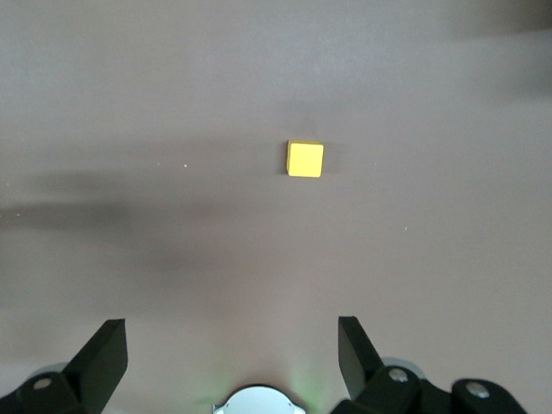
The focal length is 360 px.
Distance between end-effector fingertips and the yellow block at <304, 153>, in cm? 40.7
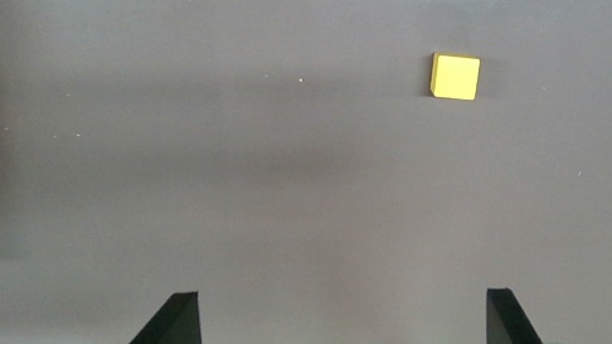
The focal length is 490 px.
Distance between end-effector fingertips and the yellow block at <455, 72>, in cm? 44.5
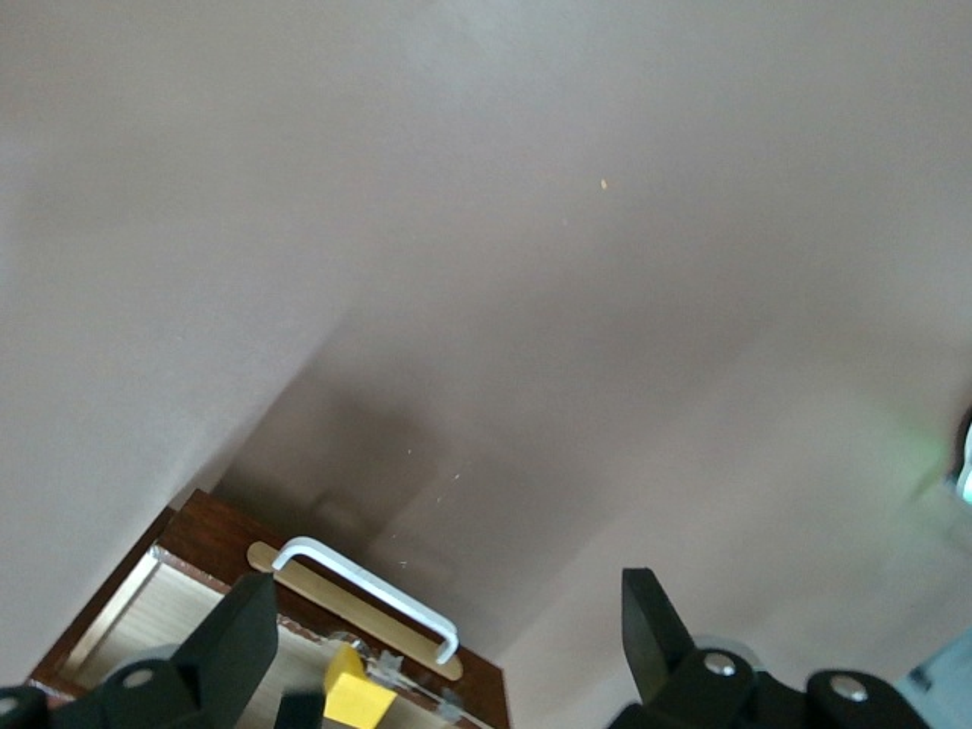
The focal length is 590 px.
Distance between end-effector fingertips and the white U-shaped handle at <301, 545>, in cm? 32.3
